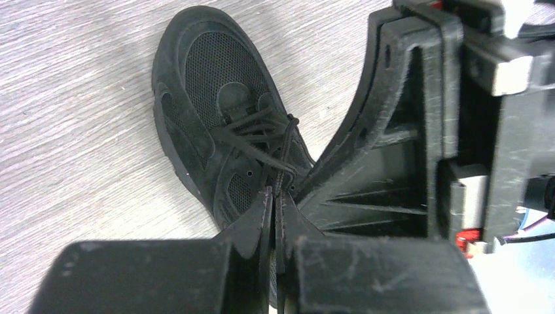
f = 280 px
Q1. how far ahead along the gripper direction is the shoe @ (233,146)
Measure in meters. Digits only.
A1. 0.05

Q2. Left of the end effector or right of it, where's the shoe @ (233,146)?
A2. left

